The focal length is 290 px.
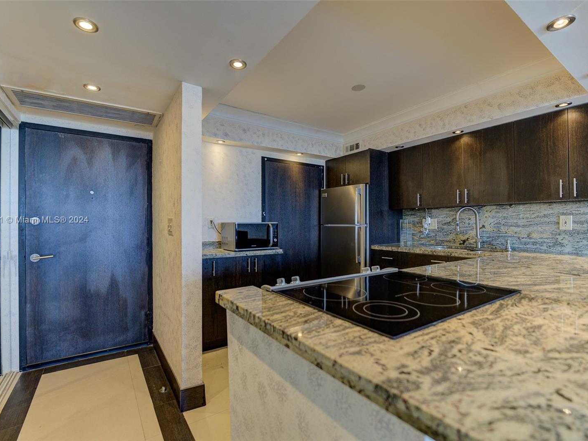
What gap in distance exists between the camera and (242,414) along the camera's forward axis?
1117 mm

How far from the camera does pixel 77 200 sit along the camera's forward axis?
2.68 metres

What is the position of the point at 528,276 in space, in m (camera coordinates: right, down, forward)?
(1.11, 0.26, 1.39)

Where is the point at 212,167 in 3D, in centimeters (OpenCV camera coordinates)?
(-97, -63, 339)

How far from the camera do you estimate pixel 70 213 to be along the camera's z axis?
2.65m

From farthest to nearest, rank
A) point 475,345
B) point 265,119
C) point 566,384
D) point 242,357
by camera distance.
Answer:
point 265,119, point 242,357, point 475,345, point 566,384

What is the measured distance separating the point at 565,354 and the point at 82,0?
6.79 feet

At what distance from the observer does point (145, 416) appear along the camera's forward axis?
74.0 inches

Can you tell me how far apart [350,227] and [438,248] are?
1020mm

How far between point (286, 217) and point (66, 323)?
259cm

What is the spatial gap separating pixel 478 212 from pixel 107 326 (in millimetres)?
4074

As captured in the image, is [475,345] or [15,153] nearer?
[475,345]

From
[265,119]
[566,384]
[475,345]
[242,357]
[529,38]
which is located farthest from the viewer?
[265,119]

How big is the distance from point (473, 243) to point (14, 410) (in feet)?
14.1

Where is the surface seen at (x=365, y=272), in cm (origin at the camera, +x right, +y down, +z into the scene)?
(38, 27, 154)

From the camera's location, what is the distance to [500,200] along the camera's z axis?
9.37ft

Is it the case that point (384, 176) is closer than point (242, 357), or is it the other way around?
point (242, 357)

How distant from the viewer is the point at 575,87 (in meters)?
2.29

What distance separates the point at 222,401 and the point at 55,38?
2467 millimetres

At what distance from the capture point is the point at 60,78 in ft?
6.27

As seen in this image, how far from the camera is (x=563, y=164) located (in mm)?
2490

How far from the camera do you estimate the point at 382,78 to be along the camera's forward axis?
2.64 m

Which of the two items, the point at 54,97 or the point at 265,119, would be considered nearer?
the point at 54,97
